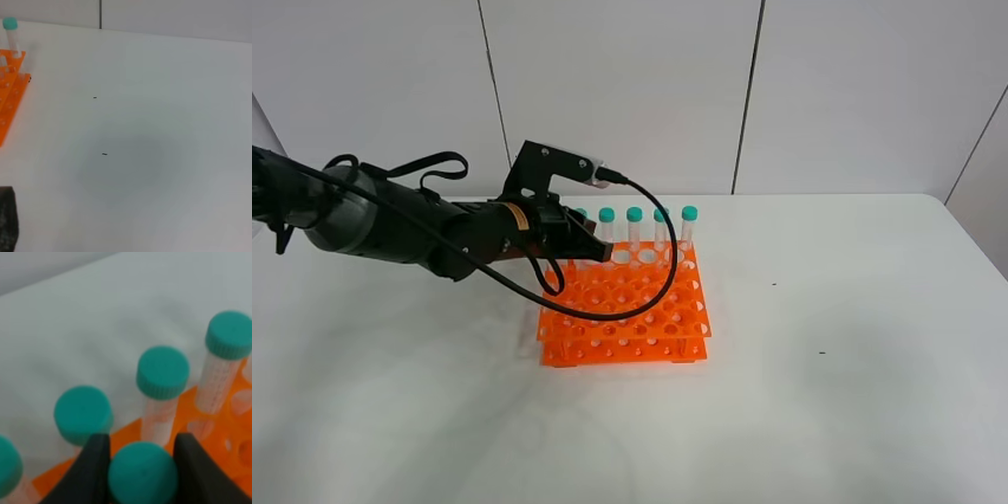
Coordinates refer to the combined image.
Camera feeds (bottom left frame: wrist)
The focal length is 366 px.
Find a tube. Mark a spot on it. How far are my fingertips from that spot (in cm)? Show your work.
Where the fingertips would meet: at (142, 460), depth ≈ 12.4 cm
Tube: at (143, 477), depth ≈ 10.3 cm
Ahead = object depth − fingertip depth = 10.3 − 12.4 = -2.1 cm
Right of the fingertips ≈ 0.0 cm
Down from the fingertips ≈ 0.0 cm
Total distance = √(ahead² + right² + down²) = √((-2.1)² + 0.0² + 0.0²) = 2.1 cm
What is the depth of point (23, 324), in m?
0.309
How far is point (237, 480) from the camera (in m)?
0.205
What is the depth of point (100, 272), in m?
0.346
